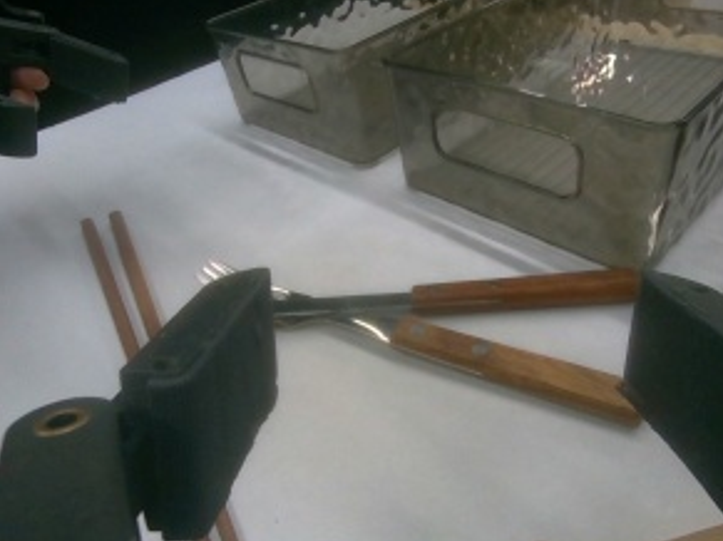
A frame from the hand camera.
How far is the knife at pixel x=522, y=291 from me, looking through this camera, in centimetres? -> 22.8 centimetres
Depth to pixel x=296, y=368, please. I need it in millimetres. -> 234 millimetres
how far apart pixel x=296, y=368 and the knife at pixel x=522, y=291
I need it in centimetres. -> 10.2 centimetres
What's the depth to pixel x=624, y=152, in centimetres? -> 19.8 centimetres
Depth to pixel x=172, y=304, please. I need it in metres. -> 0.282 metres
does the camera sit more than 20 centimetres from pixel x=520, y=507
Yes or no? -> no
